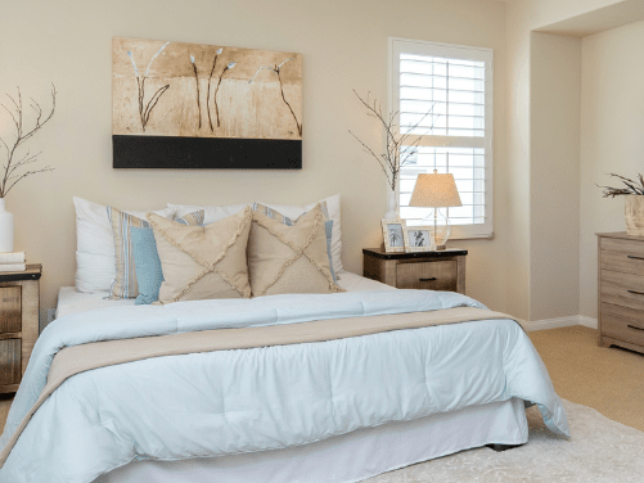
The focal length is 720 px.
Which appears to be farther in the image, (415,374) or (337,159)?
(337,159)

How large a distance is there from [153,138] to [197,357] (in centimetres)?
233

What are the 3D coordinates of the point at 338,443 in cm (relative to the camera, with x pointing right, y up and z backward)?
(7, -76, -270)

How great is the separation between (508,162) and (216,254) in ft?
9.16

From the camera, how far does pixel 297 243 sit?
3869 mm

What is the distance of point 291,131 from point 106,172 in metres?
1.16

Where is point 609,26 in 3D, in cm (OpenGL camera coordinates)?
(210, 157, -508)

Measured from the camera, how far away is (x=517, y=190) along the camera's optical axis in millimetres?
5414

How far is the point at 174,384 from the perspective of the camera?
8.05ft

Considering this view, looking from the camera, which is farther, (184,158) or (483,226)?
(483,226)

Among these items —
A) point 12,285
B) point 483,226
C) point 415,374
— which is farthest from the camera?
point 483,226

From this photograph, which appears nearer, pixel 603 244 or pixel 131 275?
pixel 131 275

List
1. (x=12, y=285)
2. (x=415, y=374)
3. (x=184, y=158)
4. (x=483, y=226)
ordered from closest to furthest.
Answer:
(x=415, y=374), (x=12, y=285), (x=184, y=158), (x=483, y=226)

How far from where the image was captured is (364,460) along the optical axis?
108 inches

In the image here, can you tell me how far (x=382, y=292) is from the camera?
11.4 feet

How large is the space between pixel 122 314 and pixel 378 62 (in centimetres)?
288

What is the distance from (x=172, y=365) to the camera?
2.49 m

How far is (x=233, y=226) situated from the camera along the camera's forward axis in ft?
12.4

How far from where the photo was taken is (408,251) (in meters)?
4.81

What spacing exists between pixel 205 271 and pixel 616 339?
110 inches

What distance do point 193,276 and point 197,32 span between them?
1.81m

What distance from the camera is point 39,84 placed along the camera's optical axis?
434 cm

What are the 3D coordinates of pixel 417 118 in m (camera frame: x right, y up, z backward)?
(0.70, 0.89, -5.22)
